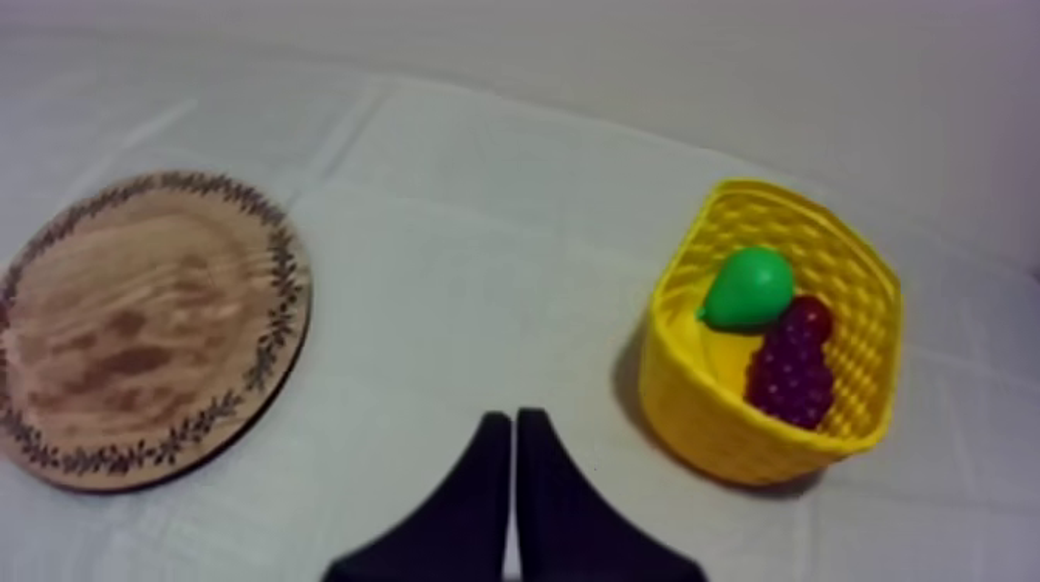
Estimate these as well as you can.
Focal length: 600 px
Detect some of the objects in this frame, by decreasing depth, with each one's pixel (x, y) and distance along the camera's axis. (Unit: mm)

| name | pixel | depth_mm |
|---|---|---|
| green toy pear | [754, 285] | 448 |
| red toy fruit | [791, 381] | 390 |
| round wooden board | [147, 324] | 384 |
| yellow basket | [691, 381] | 328 |

